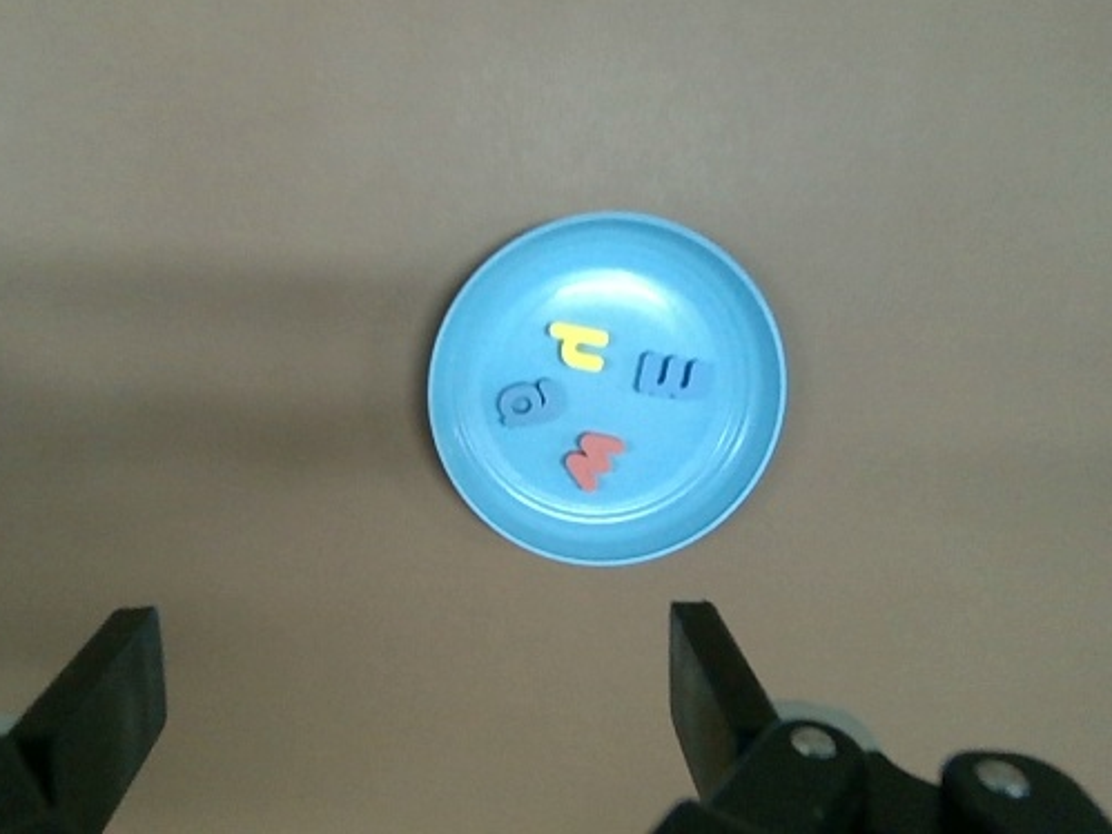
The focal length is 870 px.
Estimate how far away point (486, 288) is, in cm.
47.2
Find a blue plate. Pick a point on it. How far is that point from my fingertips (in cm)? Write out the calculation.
Where the fingertips would meet: pixel (418, 616), depth ~ 16.4 cm
Blue plate: pixel (611, 364), depth ~ 48.9 cm
Ahead = object depth - fingertip depth = 48.9 - 16.4 = 32.5 cm
Right of the fingertips ~ 8.8 cm
Down from the fingertips ~ -2.4 cm
Distance = sqrt(ahead**2 + right**2 + down**2) = sqrt(32.5**2 + 8.8**2 + (-2.4)**2) = 33.8 cm
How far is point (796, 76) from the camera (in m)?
0.476
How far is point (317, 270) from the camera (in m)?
0.483
